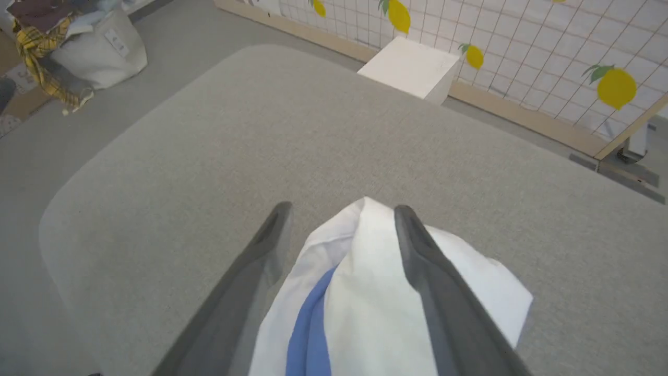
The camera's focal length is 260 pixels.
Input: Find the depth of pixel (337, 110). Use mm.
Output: 371
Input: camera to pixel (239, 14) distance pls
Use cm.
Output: 135.1
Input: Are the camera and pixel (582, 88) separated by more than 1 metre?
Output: No.
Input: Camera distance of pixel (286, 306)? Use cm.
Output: 22.2
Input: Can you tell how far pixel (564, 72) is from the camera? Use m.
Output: 0.613
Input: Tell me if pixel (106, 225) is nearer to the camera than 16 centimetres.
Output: No.
